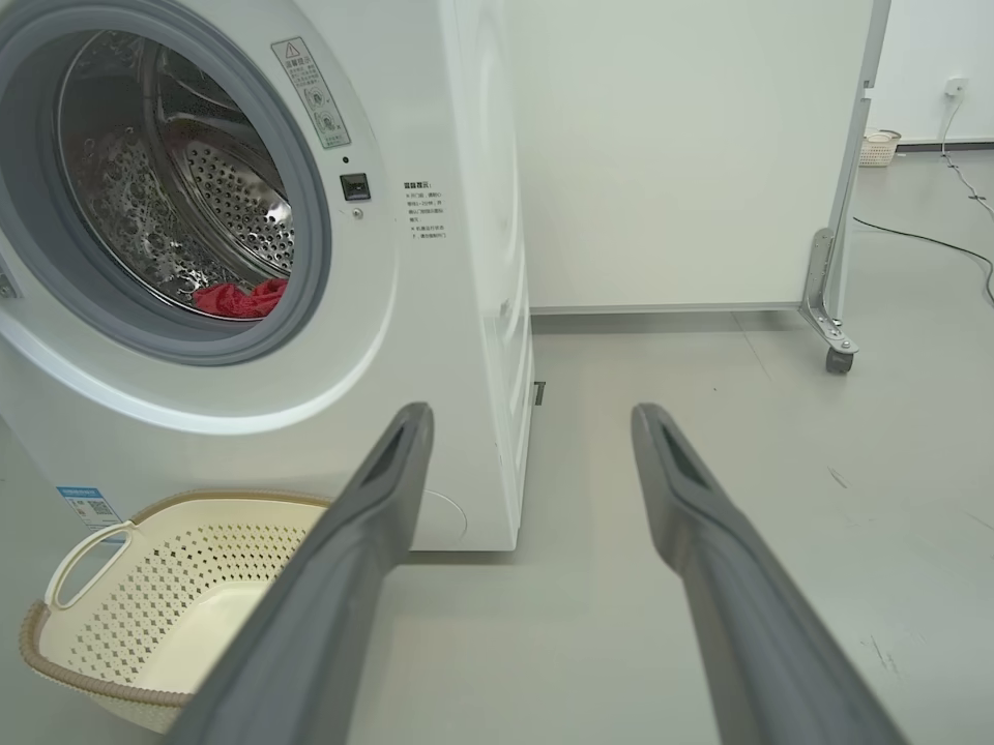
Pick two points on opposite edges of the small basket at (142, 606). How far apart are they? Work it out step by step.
Real span ~ 22.0 cm
Edges: (82, 691), (225, 491)
Span in the image = sqrt((225 - 82)**2 + (691 - 491)**2) = 246 px
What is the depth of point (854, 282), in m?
1.232
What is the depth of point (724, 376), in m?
0.935
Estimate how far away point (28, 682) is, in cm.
53.1
